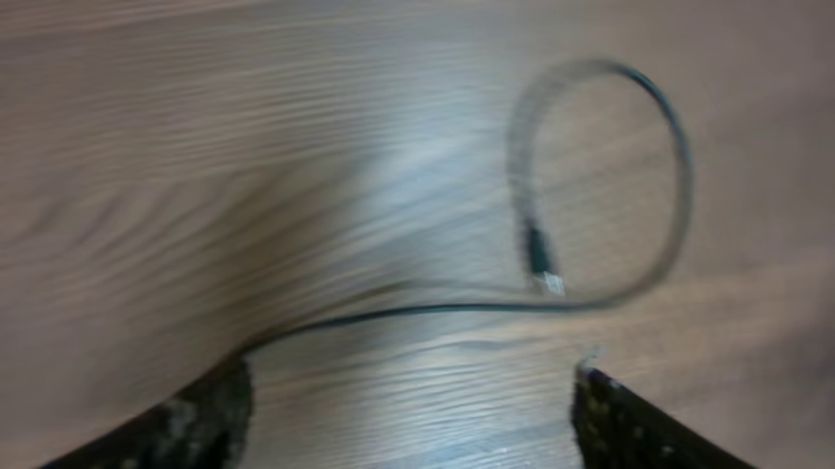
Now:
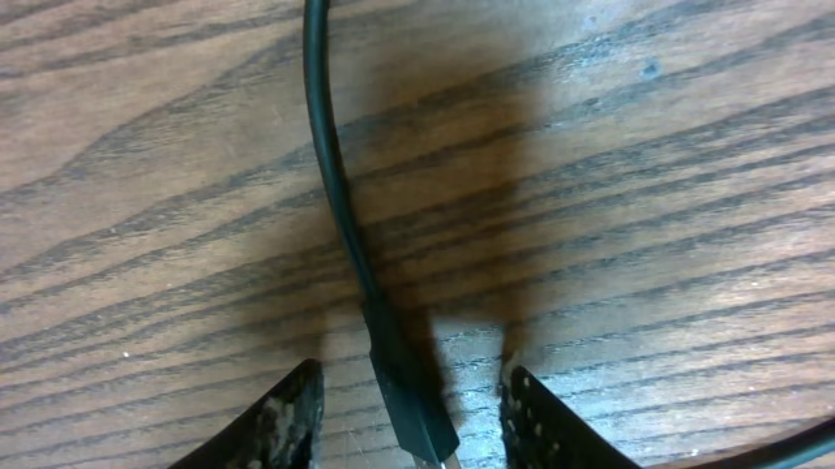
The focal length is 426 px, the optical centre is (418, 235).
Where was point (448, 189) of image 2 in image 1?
[548, 184]
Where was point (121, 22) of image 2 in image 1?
[446, 127]
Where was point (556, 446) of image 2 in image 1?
on the gripper
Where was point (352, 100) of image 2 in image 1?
[519, 155]
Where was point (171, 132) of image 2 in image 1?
[456, 163]
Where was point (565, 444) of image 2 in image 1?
on the gripper
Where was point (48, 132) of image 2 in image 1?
[409, 162]
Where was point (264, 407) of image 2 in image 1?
on the gripper
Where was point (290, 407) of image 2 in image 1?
on the gripper
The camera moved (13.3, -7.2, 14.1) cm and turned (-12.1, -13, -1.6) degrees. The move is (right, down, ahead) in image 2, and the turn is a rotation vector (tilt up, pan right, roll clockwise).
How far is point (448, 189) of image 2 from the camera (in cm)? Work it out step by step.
Match in image 1: (548, 184)
Lens distortion: small
Without the rotation = (548, 184) rotated by (12.1, 13, 1.6) degrees = (678, 83)
Parallax in x = 678 - 448 = 230 px
Pixels from centre = 678 - 418 = 260 px
Depth = (focal length · move right - pixels from centre · move ahead) / parallax = (426 · 13.3 - 260 · 14.1) / 230 = (5665.8 - 3666) / 230 = 1999.8 / 230 = 8.7 cm
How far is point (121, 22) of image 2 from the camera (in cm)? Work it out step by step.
Match in image 1: (446, 127)
Lens distortion: small
Without the rotation = (446, 127) rotated by (12.1, 13, 1.6) degrees = (558, 19)
Parallax in x = 558 - 121 = 437 px
Pixels from centre = 558 - 418 = 140 px
Depth = (focal length · move right - pixels from centre · move ahead) / parallax = (426 · 13.3 - 140 · 14.1) / 437 = (5665.8 - 1974) / 437 = 3691.8 / 437 = 8.4 cm
